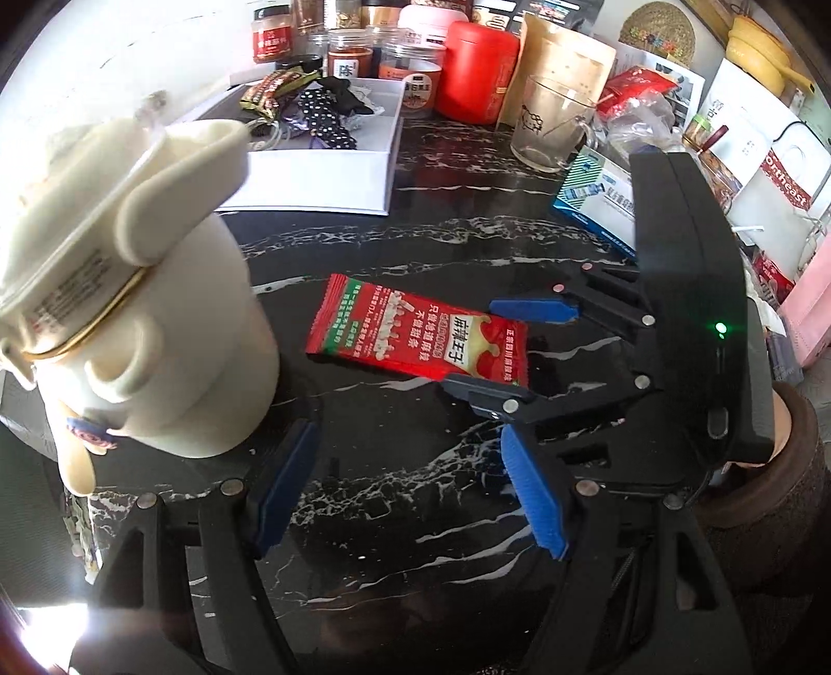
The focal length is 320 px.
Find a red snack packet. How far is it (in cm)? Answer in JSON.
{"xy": [421, 333], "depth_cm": 22.1}
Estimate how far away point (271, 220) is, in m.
0.269
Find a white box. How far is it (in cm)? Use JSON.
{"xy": [322, 177], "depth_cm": 24.6}
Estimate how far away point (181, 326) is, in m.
0.082
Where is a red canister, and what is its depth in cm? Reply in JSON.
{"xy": [478, 73], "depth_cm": 34.6}
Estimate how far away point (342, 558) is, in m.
0.151
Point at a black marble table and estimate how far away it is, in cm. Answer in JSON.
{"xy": [416, 250], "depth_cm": 27.0}
